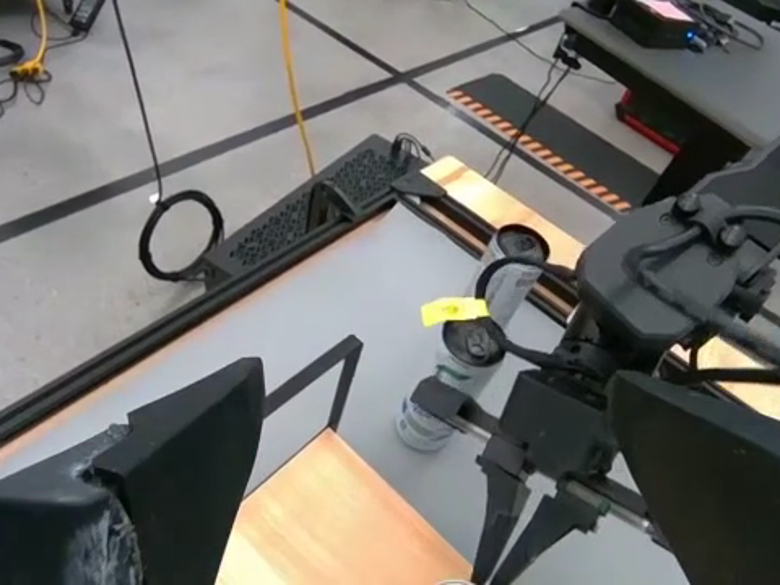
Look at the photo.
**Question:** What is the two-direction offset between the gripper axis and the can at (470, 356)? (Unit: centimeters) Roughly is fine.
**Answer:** 5 centimeters to the right, 13 centimeters down.

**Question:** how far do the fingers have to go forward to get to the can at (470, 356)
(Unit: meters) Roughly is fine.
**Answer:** 0.27 meters.

